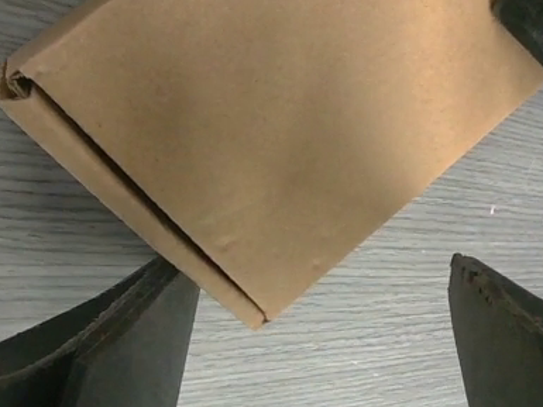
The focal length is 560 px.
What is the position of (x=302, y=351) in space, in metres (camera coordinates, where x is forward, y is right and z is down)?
(0.193, 0.011, 0.051)

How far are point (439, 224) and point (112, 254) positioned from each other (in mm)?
111

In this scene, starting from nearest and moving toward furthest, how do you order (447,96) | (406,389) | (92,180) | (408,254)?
(92,180)
(447,96)
(408,254)
(406,389)

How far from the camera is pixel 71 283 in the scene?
148 mm

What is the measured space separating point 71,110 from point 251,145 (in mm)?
36

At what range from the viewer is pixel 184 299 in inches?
5.49

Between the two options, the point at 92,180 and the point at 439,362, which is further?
the point at 439,362

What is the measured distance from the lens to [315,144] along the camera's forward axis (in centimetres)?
12.7

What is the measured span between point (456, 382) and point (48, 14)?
0.215m

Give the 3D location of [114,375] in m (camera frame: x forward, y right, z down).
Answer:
(0.096, -0.026, 0.029)

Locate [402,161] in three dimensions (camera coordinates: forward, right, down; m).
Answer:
(0.139, 0.034, -0.011)

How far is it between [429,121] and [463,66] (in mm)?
16

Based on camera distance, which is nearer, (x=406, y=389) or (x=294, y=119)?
(x=294, y=119)

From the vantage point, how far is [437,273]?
20.5cm

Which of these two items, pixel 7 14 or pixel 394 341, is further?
pixel 394 341

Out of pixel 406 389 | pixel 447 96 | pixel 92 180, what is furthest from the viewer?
pixel 406 389

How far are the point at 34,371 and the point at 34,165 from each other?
0.068 meters

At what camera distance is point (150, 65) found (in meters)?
0.106

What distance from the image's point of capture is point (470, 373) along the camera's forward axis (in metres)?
0.125

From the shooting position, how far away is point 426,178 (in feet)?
0.475

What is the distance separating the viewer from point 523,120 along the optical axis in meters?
0.189

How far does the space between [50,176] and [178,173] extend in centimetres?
3.6

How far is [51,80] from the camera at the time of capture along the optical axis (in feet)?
0.331
